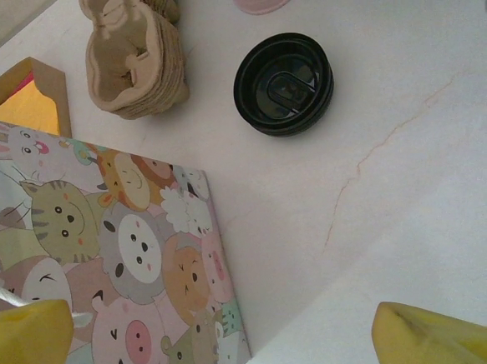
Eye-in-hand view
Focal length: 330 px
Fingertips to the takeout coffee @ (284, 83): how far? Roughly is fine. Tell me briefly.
The gap from the gripper tips to the takeout coffee @ (284, 83) is around 11 in.

